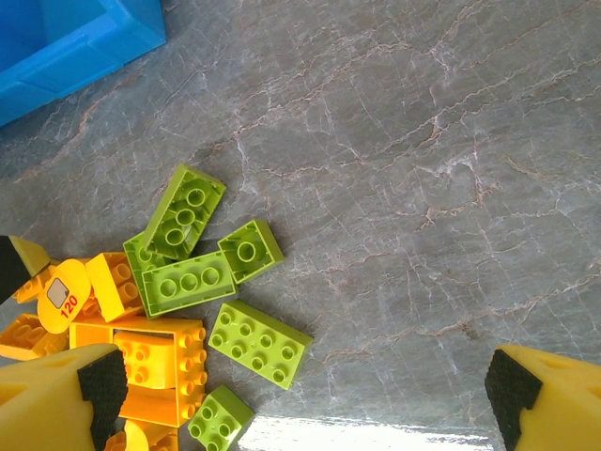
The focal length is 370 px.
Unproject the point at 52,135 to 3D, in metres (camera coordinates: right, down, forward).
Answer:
(-0.233, -0.080, 0.336)

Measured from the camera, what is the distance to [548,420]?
7.2cm

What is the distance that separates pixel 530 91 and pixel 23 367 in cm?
25.6

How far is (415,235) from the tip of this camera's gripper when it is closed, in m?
0.154

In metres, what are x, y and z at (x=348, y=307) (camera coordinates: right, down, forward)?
(0.029, 0.056, 0.240)

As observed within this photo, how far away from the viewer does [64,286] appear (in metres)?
0.280

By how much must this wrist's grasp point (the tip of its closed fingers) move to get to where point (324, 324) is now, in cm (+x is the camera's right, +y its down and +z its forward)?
(1.3, 3.3, 15.1)

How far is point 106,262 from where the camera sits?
0.880ft

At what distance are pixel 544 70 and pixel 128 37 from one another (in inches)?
10.73

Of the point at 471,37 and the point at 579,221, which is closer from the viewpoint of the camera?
the point at 579,221

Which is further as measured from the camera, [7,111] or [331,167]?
[7,111]

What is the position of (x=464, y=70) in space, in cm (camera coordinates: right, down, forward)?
(9.8, -9.3, 22.3)

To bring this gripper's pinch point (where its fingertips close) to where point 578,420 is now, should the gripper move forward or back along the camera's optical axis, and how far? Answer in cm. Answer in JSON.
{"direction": "back", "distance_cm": 2.9}

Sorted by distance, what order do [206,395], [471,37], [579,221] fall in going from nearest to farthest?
[579,221] < [471,37] < [206,395]

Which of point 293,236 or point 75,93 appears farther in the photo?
point 75,93

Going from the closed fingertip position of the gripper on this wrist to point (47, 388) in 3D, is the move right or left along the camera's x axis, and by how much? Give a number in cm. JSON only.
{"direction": "left", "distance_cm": 4.8}

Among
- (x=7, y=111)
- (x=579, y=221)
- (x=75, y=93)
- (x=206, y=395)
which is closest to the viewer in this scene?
(x=579, y=221)

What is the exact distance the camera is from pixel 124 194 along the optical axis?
30.5cm

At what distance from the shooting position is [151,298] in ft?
0.856

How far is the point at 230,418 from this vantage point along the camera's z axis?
0.242 m

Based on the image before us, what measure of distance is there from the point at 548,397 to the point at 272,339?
0.588 feet

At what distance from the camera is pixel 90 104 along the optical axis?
0.322m

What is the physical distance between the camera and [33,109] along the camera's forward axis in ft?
1.020

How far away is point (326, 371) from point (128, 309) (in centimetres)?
14.9

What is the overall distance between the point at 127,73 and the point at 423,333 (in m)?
0.309

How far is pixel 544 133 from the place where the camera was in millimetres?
208

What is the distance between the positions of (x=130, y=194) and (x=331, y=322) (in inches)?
7.63
